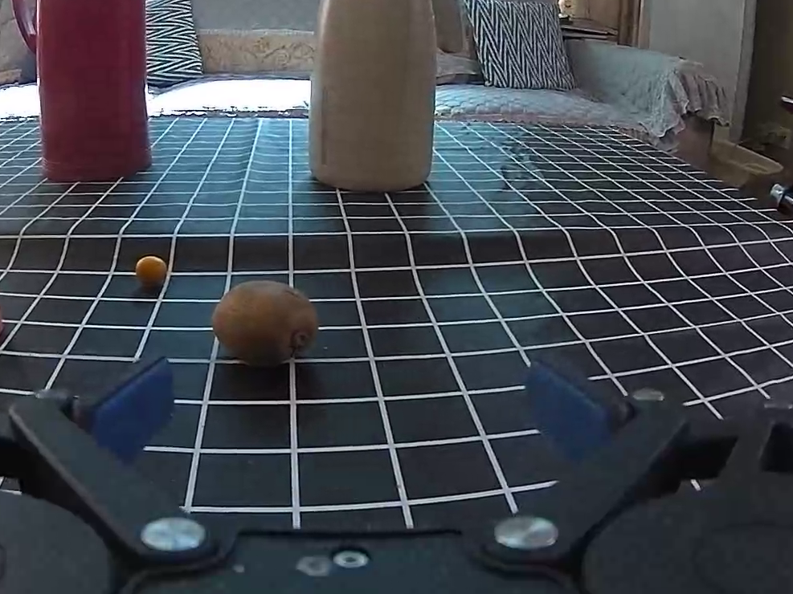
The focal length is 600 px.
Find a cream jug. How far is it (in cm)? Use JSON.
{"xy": [374, 58], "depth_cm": 53.9}
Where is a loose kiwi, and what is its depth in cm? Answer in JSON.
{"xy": [265, 323], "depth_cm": 31.2}
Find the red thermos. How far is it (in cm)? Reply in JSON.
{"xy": [93, 14], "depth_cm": 55.3}
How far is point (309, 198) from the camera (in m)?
0.557
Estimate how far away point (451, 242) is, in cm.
46.7
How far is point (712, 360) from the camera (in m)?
0.324
